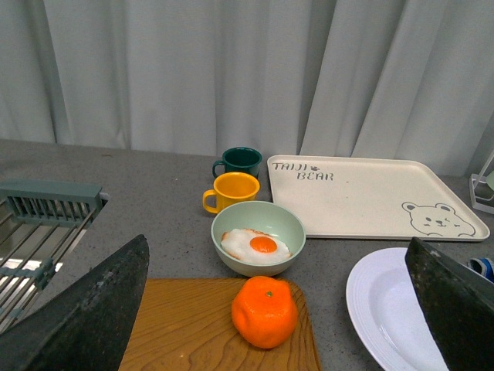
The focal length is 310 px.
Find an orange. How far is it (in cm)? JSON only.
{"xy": [264, 311], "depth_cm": 31.8}
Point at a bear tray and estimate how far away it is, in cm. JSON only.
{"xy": [370, 197], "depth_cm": 61.9}
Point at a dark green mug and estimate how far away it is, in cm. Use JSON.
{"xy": [240, 160], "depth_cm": 62.0}
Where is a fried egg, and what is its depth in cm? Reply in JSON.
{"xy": [256, 245], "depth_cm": 45.4}
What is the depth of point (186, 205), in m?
0.569
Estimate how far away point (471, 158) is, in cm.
70.2
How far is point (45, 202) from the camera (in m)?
0.605
